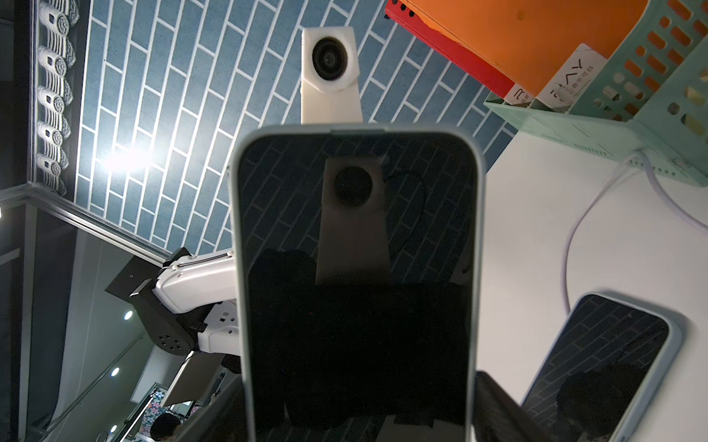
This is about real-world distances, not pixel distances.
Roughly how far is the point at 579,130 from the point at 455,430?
0.321 meters

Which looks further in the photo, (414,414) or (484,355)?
(484,355)

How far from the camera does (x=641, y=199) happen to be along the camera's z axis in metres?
0.270

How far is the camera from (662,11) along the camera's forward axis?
0.255m

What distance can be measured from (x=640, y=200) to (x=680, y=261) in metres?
0.072

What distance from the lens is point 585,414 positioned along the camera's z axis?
22.0 cm

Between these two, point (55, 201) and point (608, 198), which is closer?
point (608, 198)

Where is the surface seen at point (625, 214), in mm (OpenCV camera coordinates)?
(266, -6, 277)

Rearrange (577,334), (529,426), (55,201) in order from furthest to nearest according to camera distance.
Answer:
(55,201) > (577,334) > (529,426)

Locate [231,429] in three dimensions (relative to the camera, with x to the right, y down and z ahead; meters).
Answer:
(-0.034, 0.054, 0.076)

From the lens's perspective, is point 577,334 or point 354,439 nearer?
point 354,439

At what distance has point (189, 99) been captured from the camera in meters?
0.572

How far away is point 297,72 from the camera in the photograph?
53.9 centimetres

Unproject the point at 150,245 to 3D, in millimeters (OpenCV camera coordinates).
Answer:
(-536, 60, 724)

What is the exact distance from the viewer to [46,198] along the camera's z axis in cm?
66.7

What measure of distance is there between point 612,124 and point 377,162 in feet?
0.860

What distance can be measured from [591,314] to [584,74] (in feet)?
0.776

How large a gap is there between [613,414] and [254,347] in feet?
0.891

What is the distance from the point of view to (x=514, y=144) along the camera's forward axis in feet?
1.711

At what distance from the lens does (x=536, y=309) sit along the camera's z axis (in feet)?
1.030

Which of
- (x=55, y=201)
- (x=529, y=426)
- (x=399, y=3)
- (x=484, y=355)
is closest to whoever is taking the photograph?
(x=529, y=426)

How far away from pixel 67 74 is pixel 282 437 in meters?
0.832

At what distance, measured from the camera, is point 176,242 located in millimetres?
715
